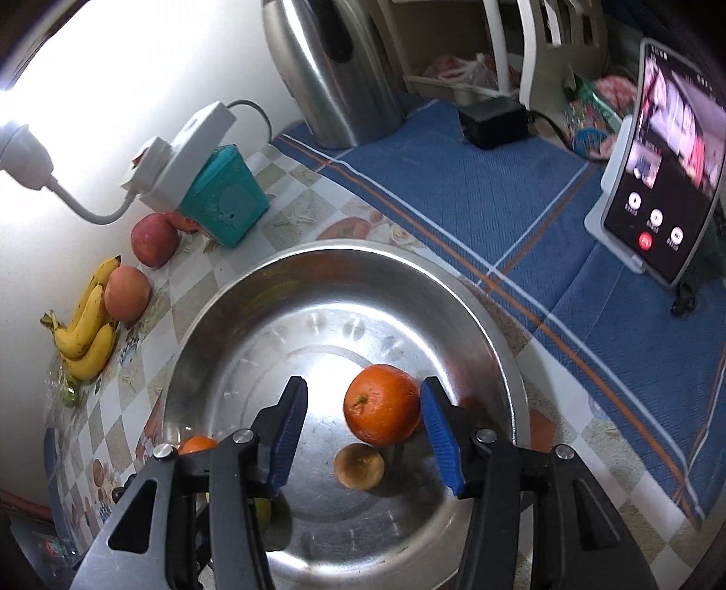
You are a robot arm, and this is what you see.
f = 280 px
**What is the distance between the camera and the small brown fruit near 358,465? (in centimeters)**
11.8

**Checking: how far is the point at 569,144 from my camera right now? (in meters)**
0.200

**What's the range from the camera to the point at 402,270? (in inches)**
5.9

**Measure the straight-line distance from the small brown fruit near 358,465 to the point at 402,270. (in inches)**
4.1

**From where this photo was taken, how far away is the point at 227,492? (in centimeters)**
5.1

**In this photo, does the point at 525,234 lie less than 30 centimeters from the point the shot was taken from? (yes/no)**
Yes

